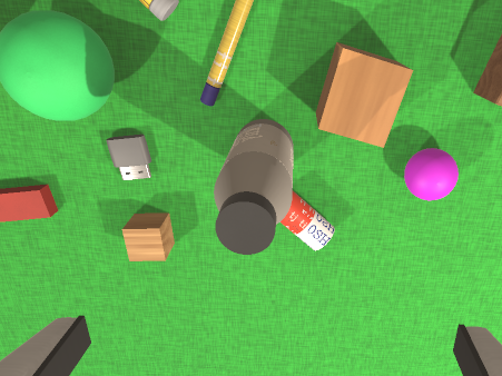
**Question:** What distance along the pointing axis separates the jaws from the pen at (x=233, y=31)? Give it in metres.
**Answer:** 0.223 metres

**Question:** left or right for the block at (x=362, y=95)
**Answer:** right

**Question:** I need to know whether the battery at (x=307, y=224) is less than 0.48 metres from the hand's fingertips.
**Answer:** yes

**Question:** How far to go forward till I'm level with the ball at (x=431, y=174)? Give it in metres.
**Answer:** 0.202 metres

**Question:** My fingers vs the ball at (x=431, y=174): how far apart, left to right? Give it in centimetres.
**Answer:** 9.7 centimetres right

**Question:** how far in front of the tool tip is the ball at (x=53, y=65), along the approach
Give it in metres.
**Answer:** 0.167 metres

